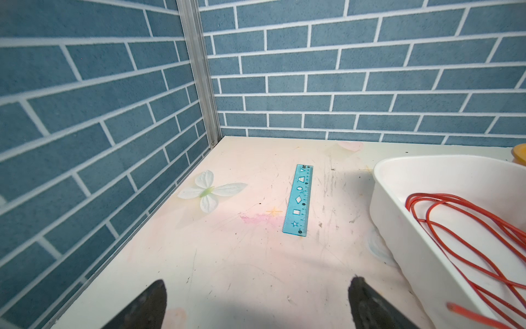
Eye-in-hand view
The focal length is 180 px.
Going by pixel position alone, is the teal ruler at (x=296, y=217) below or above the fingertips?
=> The teal ruler at (x=296, y=217) appears above the fingertips in the photo.
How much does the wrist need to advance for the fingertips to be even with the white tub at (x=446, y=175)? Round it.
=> About 16 cm, forward only.
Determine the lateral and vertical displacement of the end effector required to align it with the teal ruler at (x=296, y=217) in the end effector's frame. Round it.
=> To line the gripper up with the teal ruler at (x=296, y=217) in its own frame, it should move 6 cm right and 7 cm down.
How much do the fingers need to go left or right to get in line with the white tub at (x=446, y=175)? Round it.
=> For the white tub at (x=446, y=175): 26 cm right.
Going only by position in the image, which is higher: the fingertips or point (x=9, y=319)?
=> In the image, the fingertips appear higher than point (x=9, y=319).
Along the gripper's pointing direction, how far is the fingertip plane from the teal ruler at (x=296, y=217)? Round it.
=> Estimated 15 cm.
